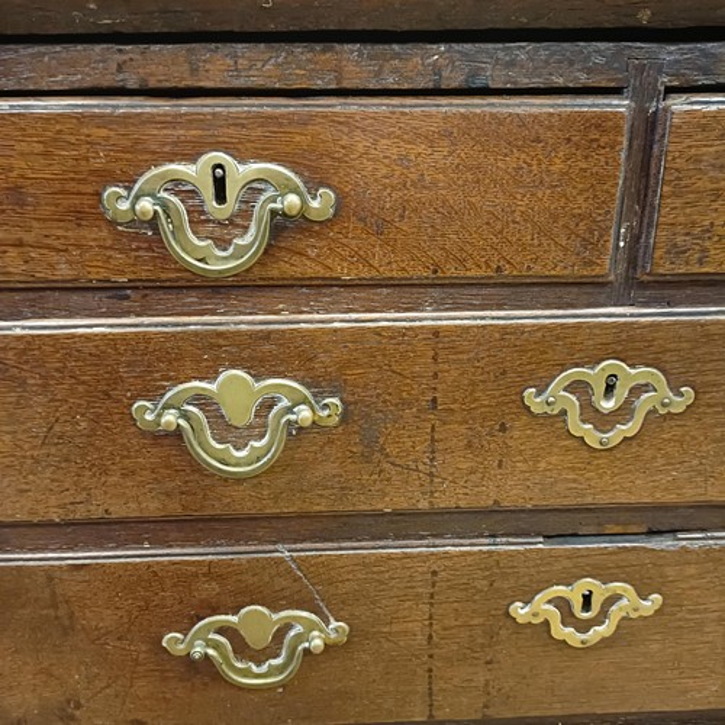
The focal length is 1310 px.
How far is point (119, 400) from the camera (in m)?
0.699
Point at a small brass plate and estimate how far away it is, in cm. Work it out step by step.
Position in the image: (221, 206)
Edges: (105, 212), (334, 206)
Size in pixels = √((334 − 105)² + (212 − 206)²) = 229 px
True size ≈ 11.5 cm
Depth = focal length × true size / size in pixels = 1310 × 11.5 / 229 = 65.8 cm
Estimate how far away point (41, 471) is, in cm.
71.3
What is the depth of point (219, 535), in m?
0.745
